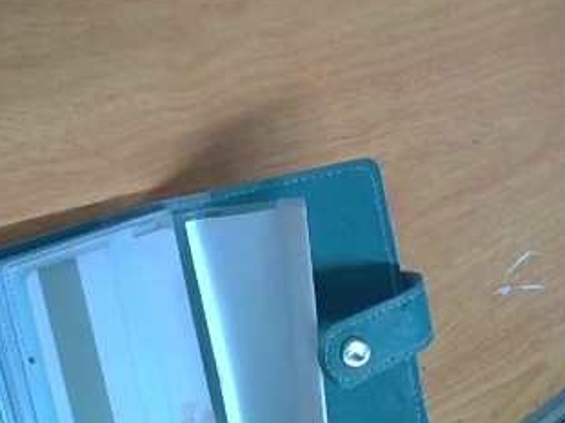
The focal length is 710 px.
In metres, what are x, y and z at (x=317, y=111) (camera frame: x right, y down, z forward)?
(0.014, -0.042, 0.299)

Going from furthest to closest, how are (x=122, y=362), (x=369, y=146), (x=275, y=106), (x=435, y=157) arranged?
1. (x=435, y=157)
2. (x=369, y=146)
3. (x=275, y=106)
4. (x=122, y=362)

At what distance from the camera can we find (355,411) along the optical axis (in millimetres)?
253

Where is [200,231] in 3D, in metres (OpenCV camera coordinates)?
(-0.028, 0.007, 0.243)

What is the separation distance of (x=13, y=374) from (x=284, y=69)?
155 millimetres

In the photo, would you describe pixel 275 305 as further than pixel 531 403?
No

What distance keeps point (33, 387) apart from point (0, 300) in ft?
0.089

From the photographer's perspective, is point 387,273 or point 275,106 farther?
point 275,106

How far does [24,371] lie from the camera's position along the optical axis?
20.4 cm

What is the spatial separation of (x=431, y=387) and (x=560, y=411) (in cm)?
12.3

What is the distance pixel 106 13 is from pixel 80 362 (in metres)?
0.114

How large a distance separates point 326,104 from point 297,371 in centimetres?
11.8

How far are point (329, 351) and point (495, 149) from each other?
19.9 centimetres

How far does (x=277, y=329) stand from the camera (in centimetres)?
24.1

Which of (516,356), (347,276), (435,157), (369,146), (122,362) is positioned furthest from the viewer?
(516,356)

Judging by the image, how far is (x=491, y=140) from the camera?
380 millimetres

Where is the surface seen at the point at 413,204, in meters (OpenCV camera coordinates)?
(0.062, -0.004, 0.338)

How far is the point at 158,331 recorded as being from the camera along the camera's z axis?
23.4 cm

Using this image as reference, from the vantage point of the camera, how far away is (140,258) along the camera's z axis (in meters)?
0.230

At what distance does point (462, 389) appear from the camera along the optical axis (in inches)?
14.30

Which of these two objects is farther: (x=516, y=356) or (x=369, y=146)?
(x=516, y=356)

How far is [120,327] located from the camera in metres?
0.224

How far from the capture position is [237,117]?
0.272 meters
